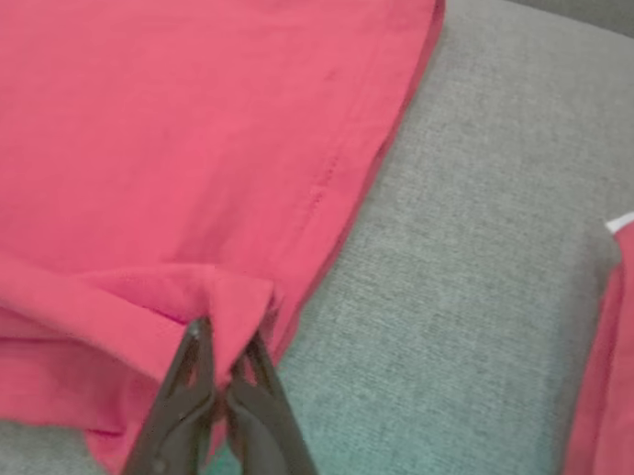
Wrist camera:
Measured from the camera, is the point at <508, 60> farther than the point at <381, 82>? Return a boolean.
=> True
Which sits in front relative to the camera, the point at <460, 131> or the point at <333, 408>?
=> The point at <333, 408>.
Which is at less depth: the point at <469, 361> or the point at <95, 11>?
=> The point at <469, 361>.
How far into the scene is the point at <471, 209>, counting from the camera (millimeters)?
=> Approximately 170 mm.
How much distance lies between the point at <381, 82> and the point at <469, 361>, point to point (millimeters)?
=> Approximately 105 mm.
